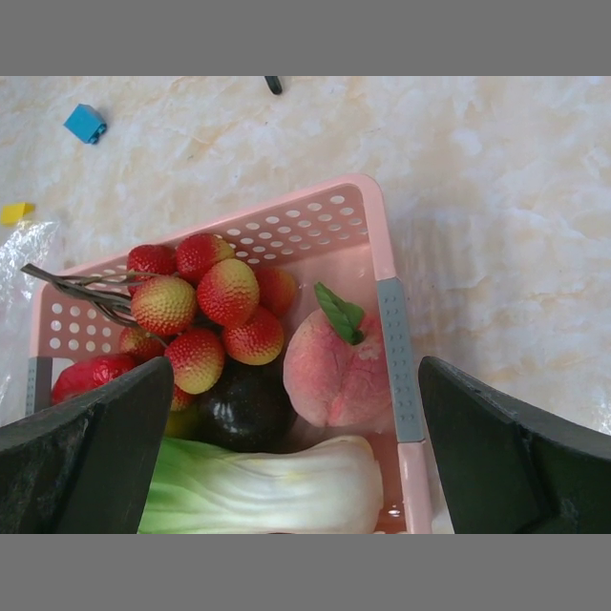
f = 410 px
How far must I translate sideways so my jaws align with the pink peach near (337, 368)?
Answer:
2.1 cm to the right
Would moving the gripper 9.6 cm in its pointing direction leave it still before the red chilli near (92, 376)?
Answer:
nope
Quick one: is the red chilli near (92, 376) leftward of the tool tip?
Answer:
yep
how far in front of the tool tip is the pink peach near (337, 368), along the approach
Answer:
3.9 cm
